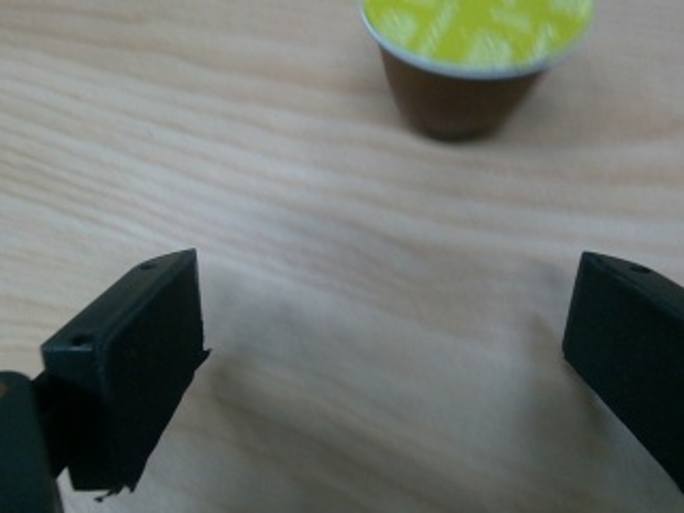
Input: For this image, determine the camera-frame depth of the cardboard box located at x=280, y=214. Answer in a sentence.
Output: I can't find the cardboard box in this picture.
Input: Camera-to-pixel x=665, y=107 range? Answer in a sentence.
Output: I'd estimate 5.3in.
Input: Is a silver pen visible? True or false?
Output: false
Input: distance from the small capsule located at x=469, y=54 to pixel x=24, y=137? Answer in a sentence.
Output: I'd say 5.4in.
